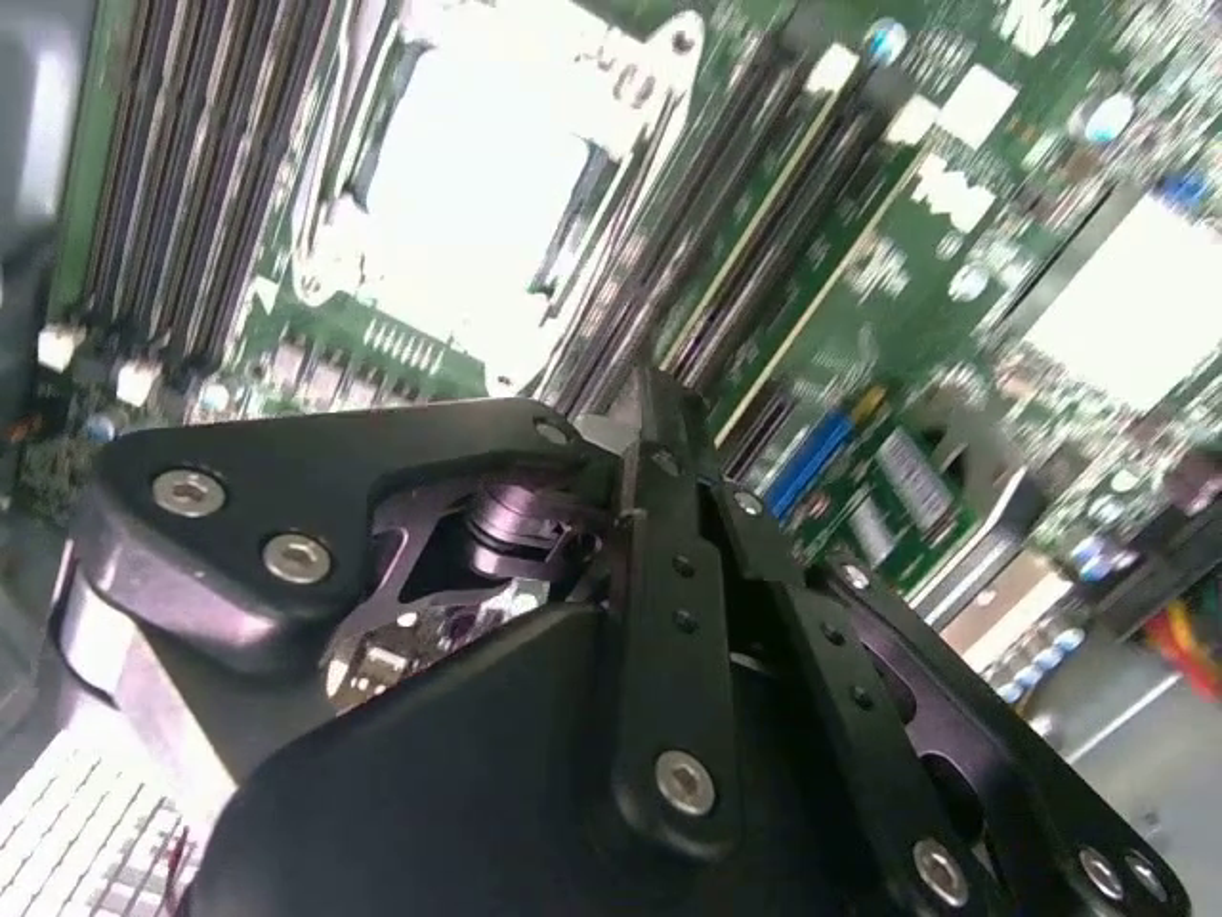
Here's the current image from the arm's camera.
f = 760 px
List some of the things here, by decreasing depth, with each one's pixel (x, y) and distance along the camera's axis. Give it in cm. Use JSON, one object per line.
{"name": "red yellow cable", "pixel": [1171, 631], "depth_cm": 21.1}
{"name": "blue slot connector", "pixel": [831, 434], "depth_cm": 20.8}
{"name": "green motherboard", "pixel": [1001, 220], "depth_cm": 18.5}

